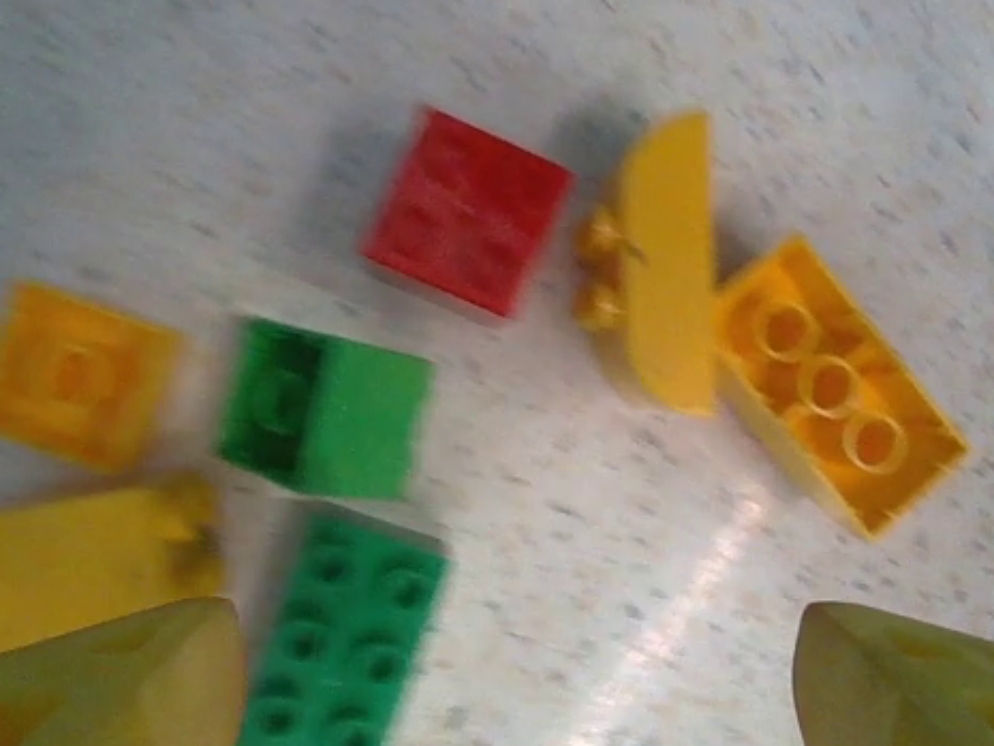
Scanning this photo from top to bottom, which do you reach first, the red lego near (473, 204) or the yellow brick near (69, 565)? the red lego
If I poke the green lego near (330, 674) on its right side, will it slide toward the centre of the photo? no
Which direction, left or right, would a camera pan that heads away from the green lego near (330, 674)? right
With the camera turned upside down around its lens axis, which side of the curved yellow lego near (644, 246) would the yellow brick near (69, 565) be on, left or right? right
